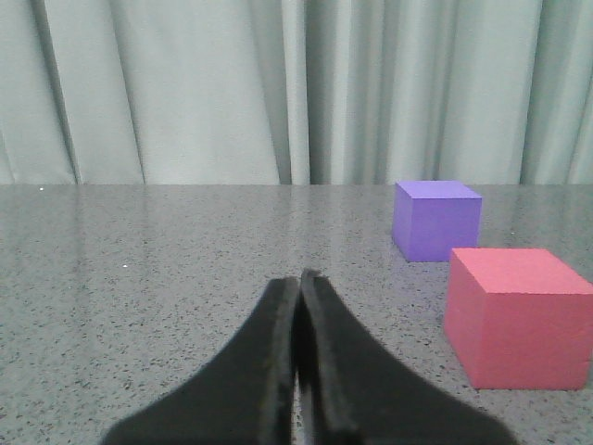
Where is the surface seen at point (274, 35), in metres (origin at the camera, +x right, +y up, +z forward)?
(-0.031, 0.231, 0.634)

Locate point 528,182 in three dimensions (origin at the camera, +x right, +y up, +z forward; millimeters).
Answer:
(349, 30, 690)

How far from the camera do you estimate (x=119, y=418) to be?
0.230 metres

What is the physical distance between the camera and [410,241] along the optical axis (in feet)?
1.329

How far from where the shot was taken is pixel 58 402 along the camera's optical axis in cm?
24.2

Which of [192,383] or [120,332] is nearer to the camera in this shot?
[192,383]

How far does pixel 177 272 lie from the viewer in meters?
0.391

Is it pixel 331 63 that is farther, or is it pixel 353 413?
pixel 331 63

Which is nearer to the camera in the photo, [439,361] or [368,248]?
[439,361]

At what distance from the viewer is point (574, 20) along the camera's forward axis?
2.000 ft

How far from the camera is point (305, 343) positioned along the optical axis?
0.329ft

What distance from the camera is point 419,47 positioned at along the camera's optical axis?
0.625 m

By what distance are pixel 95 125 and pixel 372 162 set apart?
40.7 cm

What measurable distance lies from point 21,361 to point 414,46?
567mm

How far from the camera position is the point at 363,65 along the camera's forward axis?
2.138 ft

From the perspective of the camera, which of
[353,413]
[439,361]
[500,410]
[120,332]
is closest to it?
[353,413]

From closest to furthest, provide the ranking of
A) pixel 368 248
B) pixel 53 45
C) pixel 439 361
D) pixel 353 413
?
pixel 353 413
pixel 439 361
pixel 368 248
pixel 53 45

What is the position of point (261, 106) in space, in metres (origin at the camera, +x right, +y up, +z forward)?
(-0.050, 0.136, 0.645)

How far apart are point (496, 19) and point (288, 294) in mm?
633

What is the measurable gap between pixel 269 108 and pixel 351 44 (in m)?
0.145

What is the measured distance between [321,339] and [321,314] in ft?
0.035

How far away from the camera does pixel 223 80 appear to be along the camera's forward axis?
628mm

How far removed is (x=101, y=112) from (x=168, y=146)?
9.8 cm
